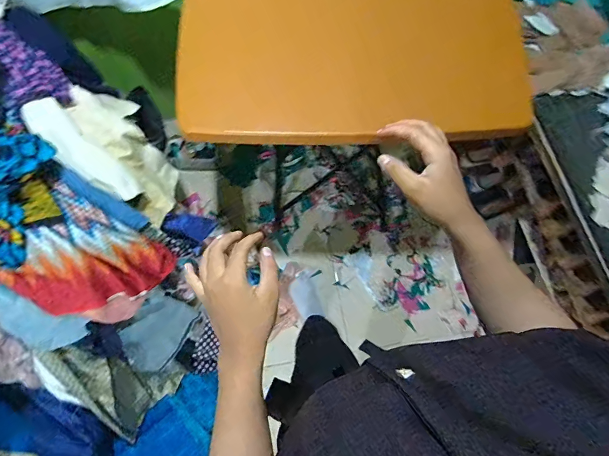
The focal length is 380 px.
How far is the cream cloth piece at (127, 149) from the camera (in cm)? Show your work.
Endpoints: (74, 85), (169, 212)
True size: about 38.4 cm
Size in pixels = sqrt((169 - 74)^2 + (212 - 85)^2) = 159 px
Distance from the camera = focal length * true size / size in pixels = 380 * 38.4 / 159 = 91.8 cm
